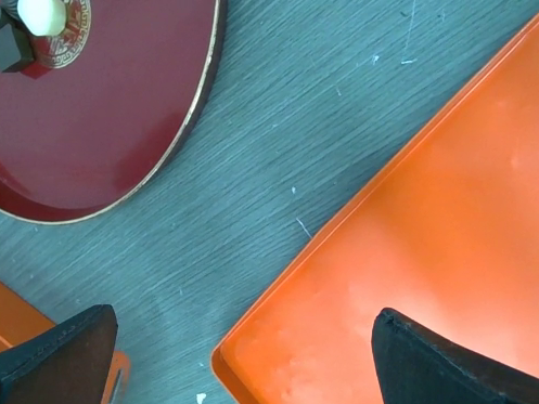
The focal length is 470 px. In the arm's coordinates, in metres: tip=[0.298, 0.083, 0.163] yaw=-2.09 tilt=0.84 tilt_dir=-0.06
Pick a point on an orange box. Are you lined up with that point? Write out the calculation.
Orange box: pixel (524, 233)
Where the gripper would land if lowered straight down: (353, 258)
Gap right in the picture ≈ 0.089 m
Gap up in the picture ≈ 0.019 m
Picture right, in the arm's axes = (cos(yaw), sin(yaw)) = (cos(-2.09), sin(-2.09)) = (-0.496, -0.868)
Picture up, in the arm's axes = (-sin(yaw), cos(yaw)) = (0.868, -0.496)
Move = gap right × picture right + gap up × picture up = 0.089 × (-0.496, -0.868) + 0.019 × (0.868, -0.496) = (-0.028, -0.087) m
Target = tip + move = (0.298, 0.083) + (-0.028, -0.087) = (0.270, -0.004) m
Distance to move = √((-0.028)² + (-0.087)²) = 0.091 m
Lined up (within 0.02 m)? 0.091 ≥ 0.02, so no
